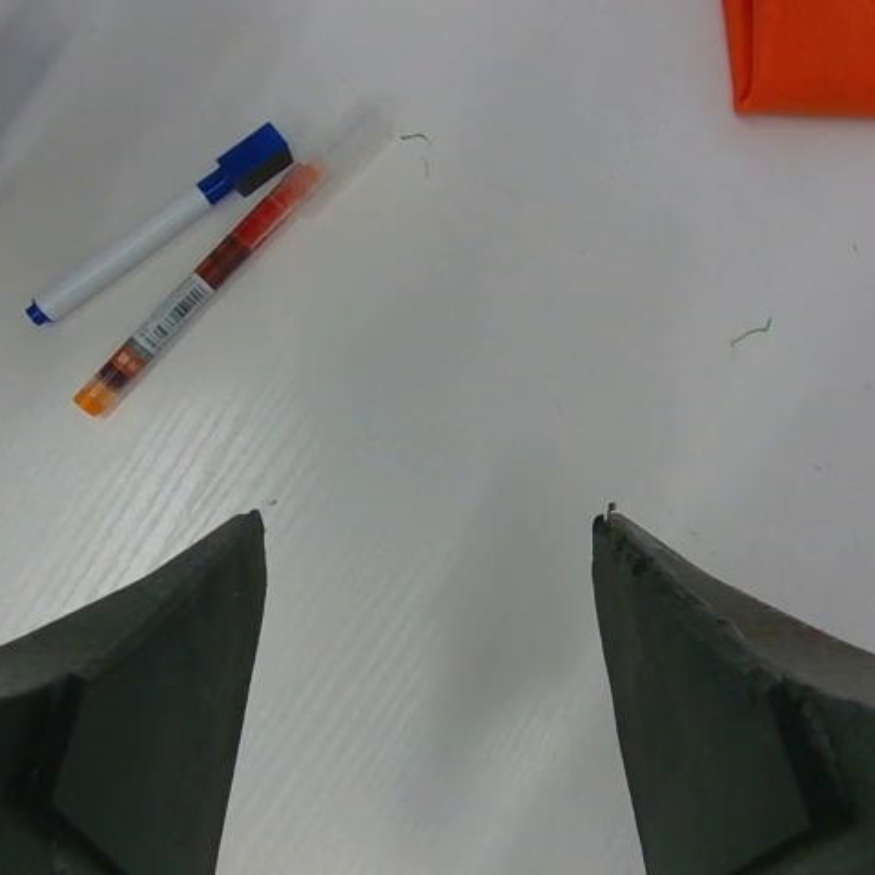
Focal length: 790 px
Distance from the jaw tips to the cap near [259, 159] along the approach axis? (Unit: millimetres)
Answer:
Looks like 159 millimetres.
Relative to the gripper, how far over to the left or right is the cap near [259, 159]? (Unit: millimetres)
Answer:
58 millimetres to the left, roughly.
